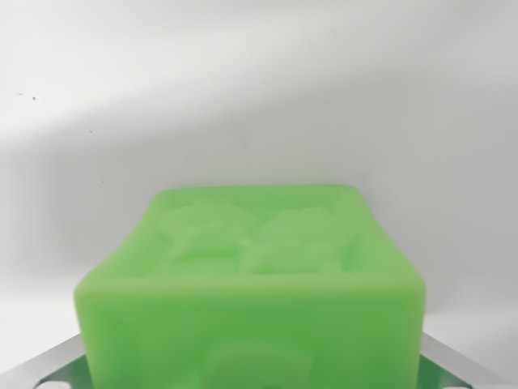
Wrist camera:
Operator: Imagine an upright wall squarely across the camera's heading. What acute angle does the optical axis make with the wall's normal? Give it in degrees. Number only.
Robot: 73
